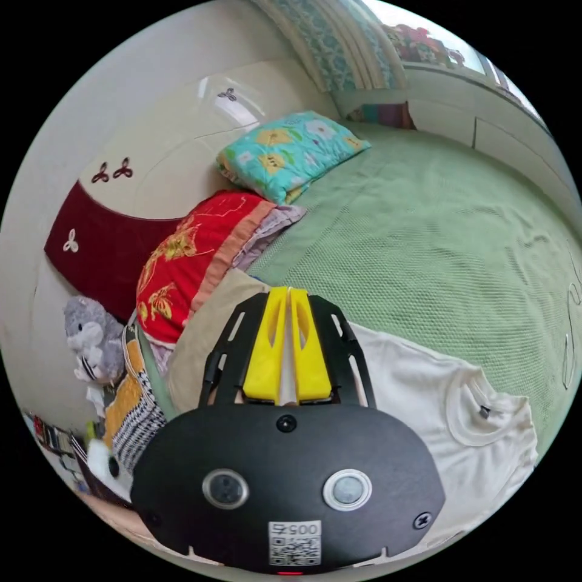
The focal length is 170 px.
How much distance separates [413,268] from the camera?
0.806ft

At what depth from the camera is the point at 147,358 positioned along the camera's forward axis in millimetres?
391

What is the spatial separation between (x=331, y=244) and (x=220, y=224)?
0.890 feet

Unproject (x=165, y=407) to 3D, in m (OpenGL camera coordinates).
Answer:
(-0.337, -0.300, -0.311)

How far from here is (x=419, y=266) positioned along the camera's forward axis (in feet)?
0.796

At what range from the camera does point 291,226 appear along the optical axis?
0.412 metres

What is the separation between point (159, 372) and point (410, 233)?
70.1cm

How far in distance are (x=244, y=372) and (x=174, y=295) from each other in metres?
0.401

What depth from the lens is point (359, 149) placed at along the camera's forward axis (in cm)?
46.5

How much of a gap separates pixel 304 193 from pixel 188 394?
1.890 feet

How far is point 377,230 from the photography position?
1.021ft

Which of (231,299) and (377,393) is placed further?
(231,299)

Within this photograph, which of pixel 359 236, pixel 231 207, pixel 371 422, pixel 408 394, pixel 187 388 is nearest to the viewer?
pixel 371 422

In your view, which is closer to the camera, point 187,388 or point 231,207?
point 187,388

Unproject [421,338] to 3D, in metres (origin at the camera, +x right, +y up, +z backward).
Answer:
(0.185, -0.064, -0.196)

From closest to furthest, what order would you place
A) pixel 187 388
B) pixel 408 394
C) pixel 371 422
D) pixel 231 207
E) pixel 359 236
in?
pixel 371 422 < pixel 408 394 < pixel 187 388 < pixel 359 236 < pixel 231 207

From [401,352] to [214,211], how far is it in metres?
0.522

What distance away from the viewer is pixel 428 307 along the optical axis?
0.210 m

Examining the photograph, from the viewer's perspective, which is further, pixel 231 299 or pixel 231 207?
pixel 231 207

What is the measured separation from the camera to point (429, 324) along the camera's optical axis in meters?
0.199

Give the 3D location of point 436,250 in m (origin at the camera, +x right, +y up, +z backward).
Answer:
(0.265, 0.080, -0.239)

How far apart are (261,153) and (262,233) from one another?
0.882 feet

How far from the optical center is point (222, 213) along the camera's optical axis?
15.47 inches
